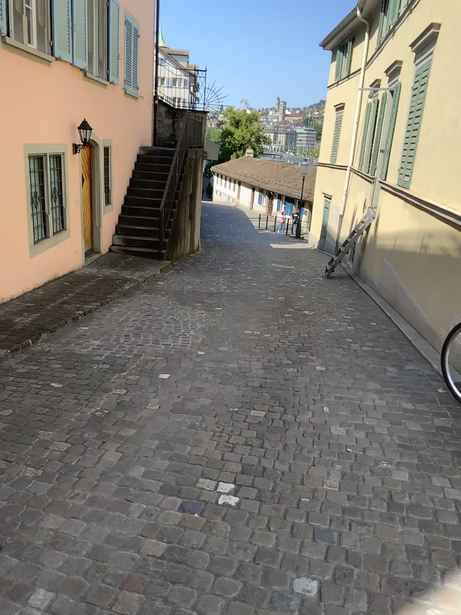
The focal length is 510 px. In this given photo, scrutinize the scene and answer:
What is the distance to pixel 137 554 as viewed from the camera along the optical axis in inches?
81.8

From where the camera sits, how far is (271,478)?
2.68 meters

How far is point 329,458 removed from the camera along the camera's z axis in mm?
2891

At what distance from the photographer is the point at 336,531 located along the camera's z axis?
90.1 inches

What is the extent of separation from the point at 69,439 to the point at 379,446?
5.96 feet

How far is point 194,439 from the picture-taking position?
10.00 feet

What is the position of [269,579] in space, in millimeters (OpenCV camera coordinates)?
(145, 1055, 1983)

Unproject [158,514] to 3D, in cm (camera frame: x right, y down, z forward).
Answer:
(-33, 95, 234)

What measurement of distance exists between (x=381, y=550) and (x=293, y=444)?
926 mm

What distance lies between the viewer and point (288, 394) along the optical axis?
3779 millimetres

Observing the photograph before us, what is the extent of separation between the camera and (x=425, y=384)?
4.02 m

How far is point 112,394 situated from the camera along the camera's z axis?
3666mm

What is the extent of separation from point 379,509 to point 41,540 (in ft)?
5.03

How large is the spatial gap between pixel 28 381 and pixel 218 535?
2185 mm

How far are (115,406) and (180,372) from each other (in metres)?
0.76

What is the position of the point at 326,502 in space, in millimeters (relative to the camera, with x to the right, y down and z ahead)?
(461, 952, 2492)

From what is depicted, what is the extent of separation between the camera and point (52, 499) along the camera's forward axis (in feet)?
7.88
